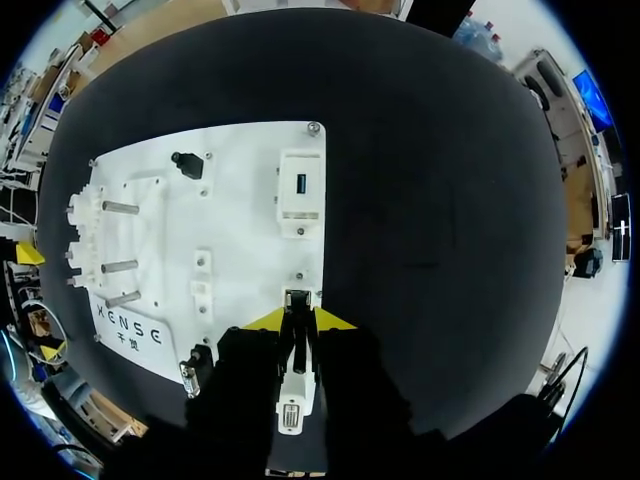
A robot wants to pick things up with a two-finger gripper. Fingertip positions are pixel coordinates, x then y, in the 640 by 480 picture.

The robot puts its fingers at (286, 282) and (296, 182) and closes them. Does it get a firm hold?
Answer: No

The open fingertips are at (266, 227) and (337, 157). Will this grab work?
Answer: Yes

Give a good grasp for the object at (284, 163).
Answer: [[267, 190], [338, 190]]

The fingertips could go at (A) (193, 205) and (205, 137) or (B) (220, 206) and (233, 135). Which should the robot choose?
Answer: A

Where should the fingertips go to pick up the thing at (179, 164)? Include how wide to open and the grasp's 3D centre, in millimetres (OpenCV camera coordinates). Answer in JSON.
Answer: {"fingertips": [[176, 172], [223, 166]], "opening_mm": 43, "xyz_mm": [-81, -48, 136]}

